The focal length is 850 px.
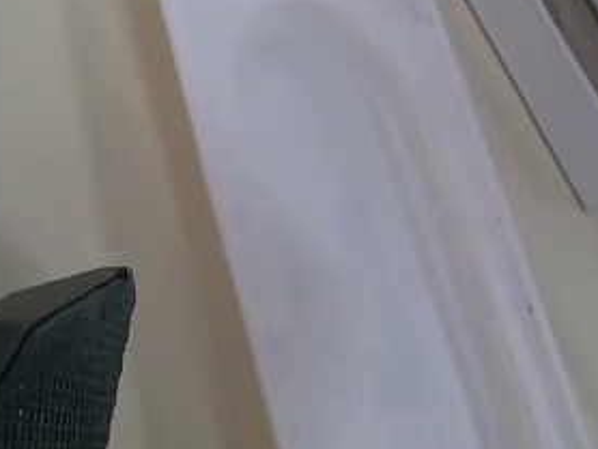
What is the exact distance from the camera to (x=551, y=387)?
20.0 centimetres

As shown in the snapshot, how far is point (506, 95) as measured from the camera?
266mm

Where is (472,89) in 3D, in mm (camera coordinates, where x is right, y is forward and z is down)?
(52, 250, -40)

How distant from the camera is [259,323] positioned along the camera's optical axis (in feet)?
0.497

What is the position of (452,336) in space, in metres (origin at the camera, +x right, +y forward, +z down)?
(0.034, 0.187, 0.025)

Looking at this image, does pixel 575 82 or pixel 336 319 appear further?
pixel 575 82

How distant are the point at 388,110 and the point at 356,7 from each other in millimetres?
28

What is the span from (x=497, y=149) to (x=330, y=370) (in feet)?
0.367

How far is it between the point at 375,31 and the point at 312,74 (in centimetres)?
3.0

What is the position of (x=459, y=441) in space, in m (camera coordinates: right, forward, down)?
(0.033, 0.174, 0.045)

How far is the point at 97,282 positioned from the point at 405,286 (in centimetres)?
10.1

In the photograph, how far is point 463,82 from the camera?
0.791 ft

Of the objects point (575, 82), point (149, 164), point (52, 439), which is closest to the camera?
point (52, 439)

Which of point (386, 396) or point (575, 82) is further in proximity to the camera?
point (575, 82)

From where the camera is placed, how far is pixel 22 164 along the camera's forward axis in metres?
0.139

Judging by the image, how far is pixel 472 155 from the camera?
221mm

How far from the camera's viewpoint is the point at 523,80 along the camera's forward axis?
26.9 centimetres

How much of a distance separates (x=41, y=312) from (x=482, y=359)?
13.0 centimetres

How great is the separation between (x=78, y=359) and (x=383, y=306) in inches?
3.93

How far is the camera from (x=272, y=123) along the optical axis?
177mm

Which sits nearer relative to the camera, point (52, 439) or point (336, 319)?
point (52, 439)

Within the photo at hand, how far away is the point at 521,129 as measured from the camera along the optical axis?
262 millimetres

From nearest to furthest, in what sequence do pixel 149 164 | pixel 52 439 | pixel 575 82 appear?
pixel 52 439, pixel 149 164, pixel 575 82
